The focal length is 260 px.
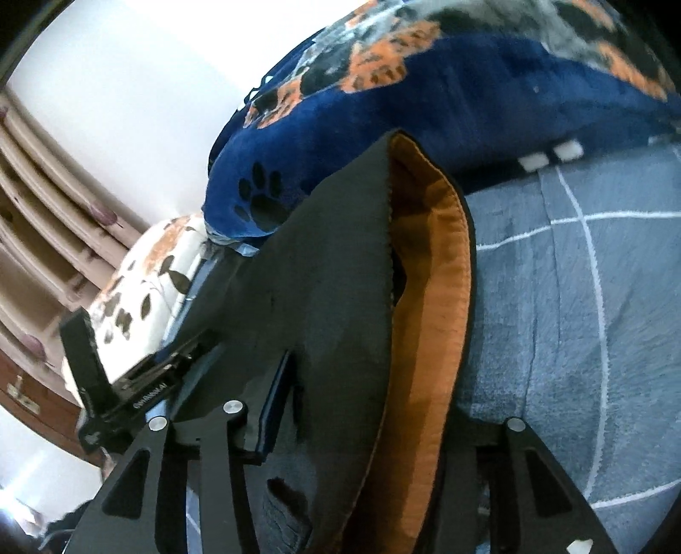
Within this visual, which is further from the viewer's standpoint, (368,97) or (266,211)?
(266,211)

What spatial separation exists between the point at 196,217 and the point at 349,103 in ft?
1.677

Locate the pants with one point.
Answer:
[324, 298]

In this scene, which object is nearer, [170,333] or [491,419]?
[491,419]

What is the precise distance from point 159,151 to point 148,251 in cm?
25.6

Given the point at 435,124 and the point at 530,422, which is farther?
the point at 435,124

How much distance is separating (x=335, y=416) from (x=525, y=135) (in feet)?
0.544

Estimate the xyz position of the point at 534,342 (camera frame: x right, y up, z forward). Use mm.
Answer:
(78, -21, 82)

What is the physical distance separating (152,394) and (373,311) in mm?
187

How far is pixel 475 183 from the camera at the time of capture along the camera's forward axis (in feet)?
0.458

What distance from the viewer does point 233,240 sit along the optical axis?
0.997ft

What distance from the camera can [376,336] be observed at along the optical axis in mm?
74

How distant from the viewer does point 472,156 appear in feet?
0.408

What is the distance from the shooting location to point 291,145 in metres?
0.177

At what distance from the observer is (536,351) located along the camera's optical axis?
7.9 cm

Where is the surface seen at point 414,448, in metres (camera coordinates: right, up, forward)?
(0.021, -0.045, 0.063)

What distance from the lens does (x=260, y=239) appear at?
0.276m

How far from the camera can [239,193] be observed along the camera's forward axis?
23.6cm
